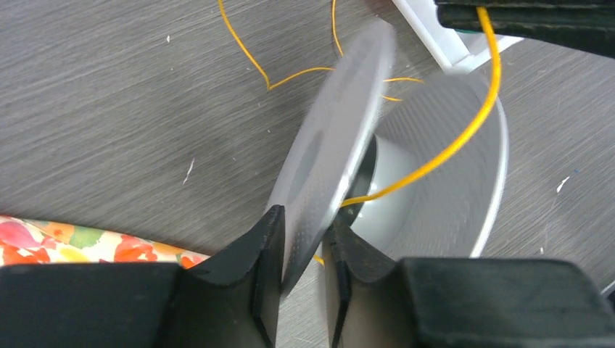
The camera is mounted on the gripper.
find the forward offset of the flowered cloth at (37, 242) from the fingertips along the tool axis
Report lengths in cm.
Roughly 3.3 cm.

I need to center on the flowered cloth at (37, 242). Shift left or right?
Left.

